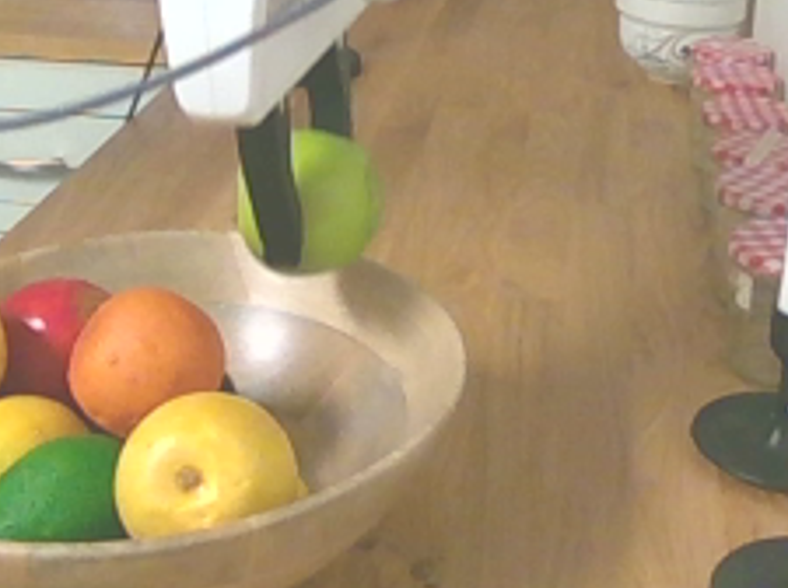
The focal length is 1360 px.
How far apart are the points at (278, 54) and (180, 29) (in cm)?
5.4
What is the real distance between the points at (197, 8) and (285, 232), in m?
0.145
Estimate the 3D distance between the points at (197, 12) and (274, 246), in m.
0.153
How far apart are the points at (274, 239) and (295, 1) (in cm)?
12.5
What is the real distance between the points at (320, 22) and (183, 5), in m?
0.105
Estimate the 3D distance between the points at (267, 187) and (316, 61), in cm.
8.9
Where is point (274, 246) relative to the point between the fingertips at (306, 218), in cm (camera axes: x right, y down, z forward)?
-1.1, 1.2, -3.8
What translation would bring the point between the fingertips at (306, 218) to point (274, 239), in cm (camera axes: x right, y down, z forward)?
-1.0, 0.8, -4.1
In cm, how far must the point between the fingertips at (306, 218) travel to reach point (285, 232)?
4.5
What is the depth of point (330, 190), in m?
0.764
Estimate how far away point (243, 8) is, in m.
0.590
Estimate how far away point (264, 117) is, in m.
0.654
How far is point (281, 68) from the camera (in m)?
0.642
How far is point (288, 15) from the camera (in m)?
0.648
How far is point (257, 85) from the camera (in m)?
0.613
